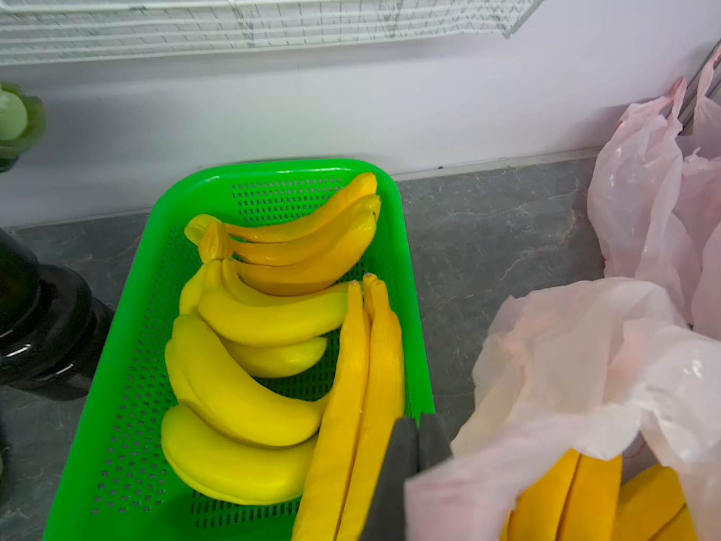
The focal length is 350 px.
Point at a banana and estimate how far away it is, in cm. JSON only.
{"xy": [262, 326], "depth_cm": 32.0}
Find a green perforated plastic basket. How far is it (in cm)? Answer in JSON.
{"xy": [125, 508], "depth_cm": 27.0}
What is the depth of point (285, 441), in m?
0.283
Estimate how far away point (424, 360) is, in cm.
30.8
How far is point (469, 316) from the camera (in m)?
0.439
